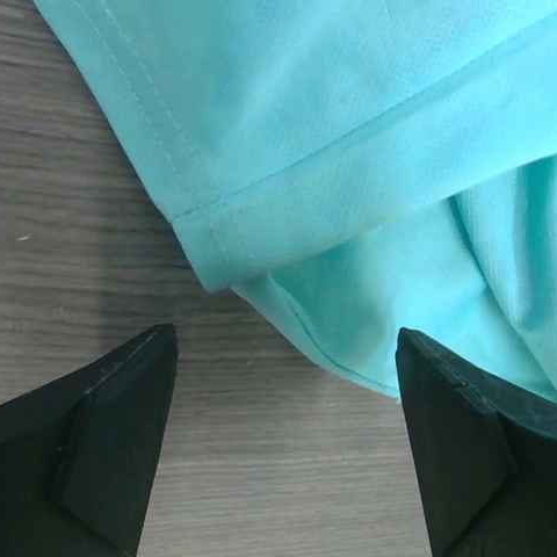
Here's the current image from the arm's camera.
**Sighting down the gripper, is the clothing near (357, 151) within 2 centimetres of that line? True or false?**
false

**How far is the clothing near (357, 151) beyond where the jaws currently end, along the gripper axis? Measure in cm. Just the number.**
2.9

